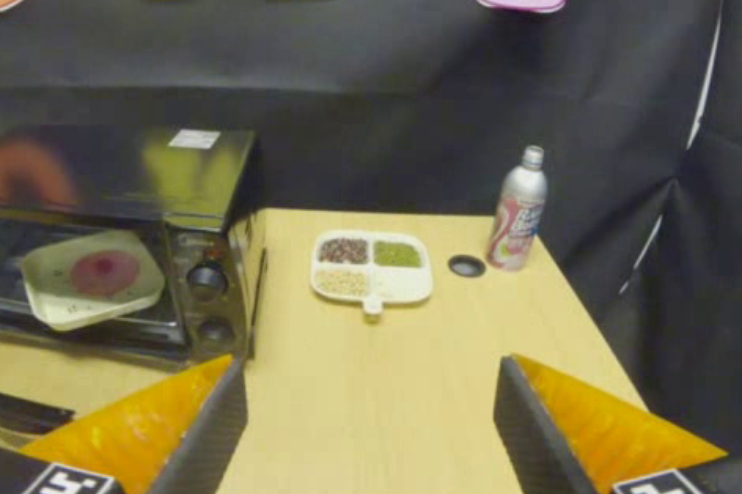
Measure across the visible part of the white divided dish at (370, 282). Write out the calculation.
Real span ~ 15.3 cm
Opposite edges: (310, 273), (429, 273)
Apparent span = 429 - 310 = 119 px
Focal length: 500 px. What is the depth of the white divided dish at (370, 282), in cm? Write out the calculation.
Distance = focal length * real span / apparent span = 500 * 15.3 / 119 = 64.3 cm
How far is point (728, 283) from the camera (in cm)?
71.6
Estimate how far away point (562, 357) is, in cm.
49.7
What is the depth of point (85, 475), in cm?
6.9
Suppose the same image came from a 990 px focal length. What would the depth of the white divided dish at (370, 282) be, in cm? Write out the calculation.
Distance = focal length * real span / apparent span = 990 * 15.3 / 119 = 127.3 cm
